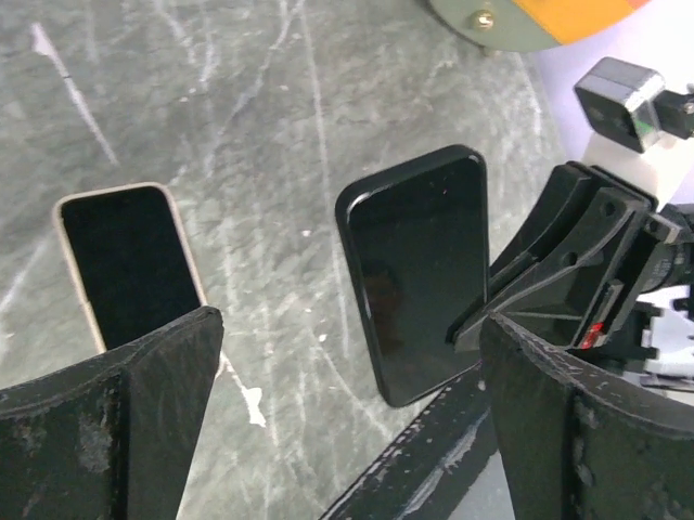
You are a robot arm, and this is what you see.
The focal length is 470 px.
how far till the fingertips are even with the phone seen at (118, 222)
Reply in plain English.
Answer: Around 137 mm to go.
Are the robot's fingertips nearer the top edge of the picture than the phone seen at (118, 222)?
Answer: No.
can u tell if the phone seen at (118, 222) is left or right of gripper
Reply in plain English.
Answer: Left for the phone seen at (118, 222).
